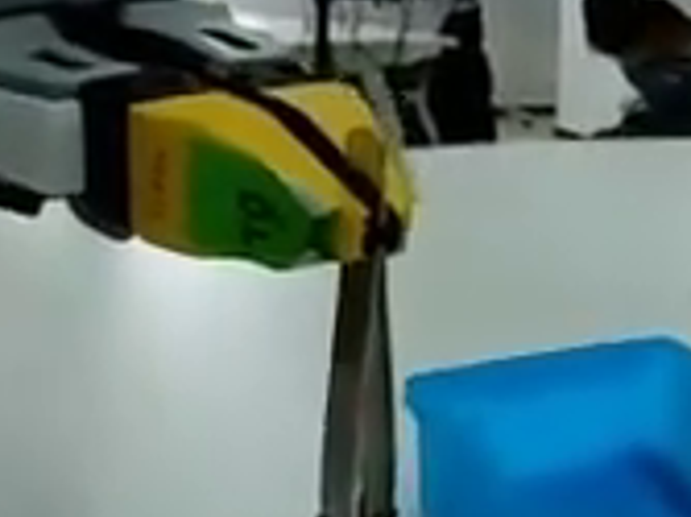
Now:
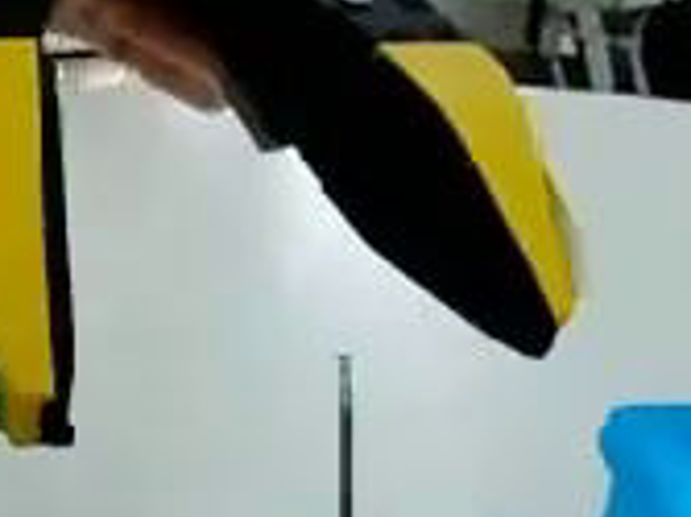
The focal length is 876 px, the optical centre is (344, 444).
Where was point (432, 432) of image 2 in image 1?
[284, 435]
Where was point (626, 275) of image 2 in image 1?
[423, 297]
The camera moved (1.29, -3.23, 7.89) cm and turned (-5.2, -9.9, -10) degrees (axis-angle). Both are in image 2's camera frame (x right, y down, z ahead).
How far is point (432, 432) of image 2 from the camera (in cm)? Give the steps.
Match in image 1: (284, 435)
Lens distortion: small
Corrected for the turn = (284, 435) rotated by (5.2, 9.9, 10) degrees = (445, 358)
Disparity in y = 358 - 432 = -74 px
Pixels from centre = 358 - 444 = -86 px
Depth = (focal length · move down - pixels from centre · move ahead) / disparity = (876 · (-3.23) - (-86) · 7.89) / (-74) = (-2829.48 - (-678.54)) / (-74) = -2150.94 / (-74) = 29.1 cm
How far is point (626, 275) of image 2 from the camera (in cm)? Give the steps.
Match in image 1: (423, 297)
Lens distortion: too large to triangulate
Depth ≈ 40.4 cm
